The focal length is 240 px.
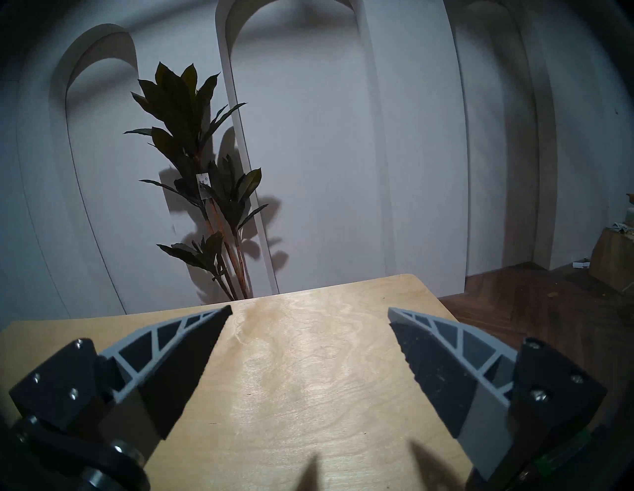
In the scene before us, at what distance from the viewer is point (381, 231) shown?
163.8 centimetres

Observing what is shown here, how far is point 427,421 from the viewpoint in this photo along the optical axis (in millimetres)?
200

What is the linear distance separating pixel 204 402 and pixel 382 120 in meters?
1.426

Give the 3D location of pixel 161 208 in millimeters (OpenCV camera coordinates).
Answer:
(-1013, -237, 1545)

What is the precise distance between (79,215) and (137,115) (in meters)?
0.840

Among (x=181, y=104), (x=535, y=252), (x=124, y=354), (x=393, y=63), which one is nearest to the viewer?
(x=124, y=354)

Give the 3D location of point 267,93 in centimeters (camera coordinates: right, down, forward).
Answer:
(-26.2, -89.7, 136.3)

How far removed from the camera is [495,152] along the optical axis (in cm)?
149.1

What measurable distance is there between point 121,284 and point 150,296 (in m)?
0.262

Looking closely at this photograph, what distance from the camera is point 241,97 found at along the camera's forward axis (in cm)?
136.5

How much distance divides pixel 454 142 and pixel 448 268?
79.0 cm

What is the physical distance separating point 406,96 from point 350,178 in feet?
1.822

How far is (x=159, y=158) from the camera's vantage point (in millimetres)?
1439

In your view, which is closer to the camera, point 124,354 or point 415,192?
point 124,354

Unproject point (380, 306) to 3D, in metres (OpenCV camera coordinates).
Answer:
(0.112, 0.101, 0.386)

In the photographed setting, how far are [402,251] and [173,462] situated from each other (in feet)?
4.873

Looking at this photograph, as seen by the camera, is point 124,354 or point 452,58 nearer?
point 124,354

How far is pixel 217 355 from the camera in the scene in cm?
33.7

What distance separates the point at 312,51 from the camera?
1290 millimetres

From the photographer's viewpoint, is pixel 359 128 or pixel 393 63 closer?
pixel 393 63

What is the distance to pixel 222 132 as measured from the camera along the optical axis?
1240 millimetres

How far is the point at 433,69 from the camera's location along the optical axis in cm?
116.7

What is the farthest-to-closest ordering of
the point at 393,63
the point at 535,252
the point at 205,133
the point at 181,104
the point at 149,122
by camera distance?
1. the point at 535,252
2. the point at 149,122
3. the point at 393,63
4. the point at 205,133
5. the point at 181,104
